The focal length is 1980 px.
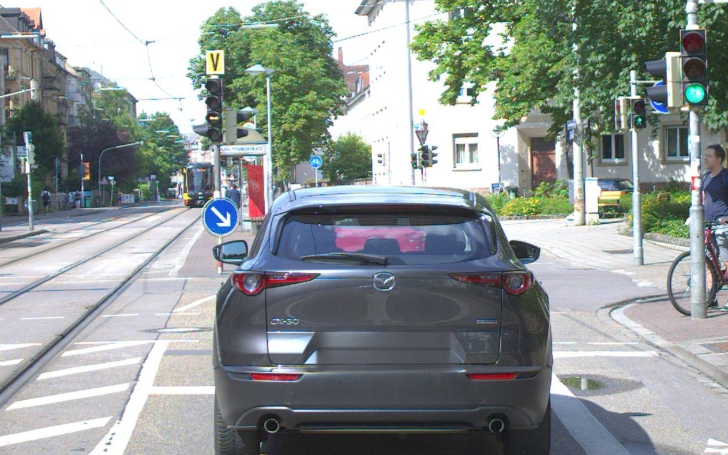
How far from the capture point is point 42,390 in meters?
14.6

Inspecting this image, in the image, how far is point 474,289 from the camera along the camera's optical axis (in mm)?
9678

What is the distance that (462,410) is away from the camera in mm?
9636

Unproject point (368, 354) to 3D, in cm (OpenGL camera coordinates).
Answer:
(2, -63, -979)

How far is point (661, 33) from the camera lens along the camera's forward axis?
39610 mm

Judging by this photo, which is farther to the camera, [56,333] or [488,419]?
[56,333]

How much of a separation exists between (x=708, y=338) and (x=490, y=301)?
9.57 m

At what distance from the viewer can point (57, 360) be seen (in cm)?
1720

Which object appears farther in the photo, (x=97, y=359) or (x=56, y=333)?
(x=56, y=333)

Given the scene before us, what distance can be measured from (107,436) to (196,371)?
3824 mm

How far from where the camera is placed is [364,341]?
9.62 metres

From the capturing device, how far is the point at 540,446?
32.9 feet

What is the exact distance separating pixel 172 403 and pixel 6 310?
11.0m

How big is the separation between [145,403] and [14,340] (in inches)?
237

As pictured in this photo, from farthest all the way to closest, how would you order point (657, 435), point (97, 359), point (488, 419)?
point (97, 359), point (657, 435), point (488, 419)

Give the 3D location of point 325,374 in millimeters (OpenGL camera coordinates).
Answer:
(-187, -715, -9677)

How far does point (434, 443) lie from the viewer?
32.3 ft

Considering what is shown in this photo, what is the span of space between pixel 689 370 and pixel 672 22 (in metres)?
26.8

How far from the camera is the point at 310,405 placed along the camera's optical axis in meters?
9.66

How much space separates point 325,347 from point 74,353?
333 inches

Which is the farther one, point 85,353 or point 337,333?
point 85,353

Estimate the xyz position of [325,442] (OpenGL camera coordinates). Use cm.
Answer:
(-19, -106, -980)

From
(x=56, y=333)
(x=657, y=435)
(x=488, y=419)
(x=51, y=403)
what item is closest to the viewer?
(x=488, y=419)
